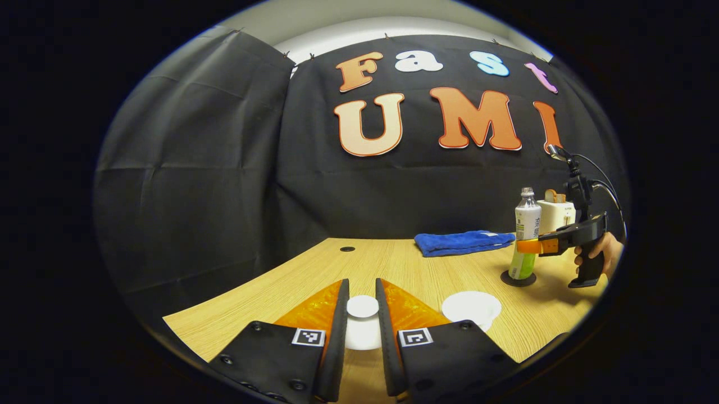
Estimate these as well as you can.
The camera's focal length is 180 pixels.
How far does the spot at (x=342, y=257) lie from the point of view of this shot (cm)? The depth is 58.6cm.
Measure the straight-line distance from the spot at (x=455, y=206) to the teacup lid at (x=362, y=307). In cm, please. It comes to 67.1cm.
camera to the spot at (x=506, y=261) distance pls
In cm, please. The camera is 37.1cm from the spot at (x=506, y=261).
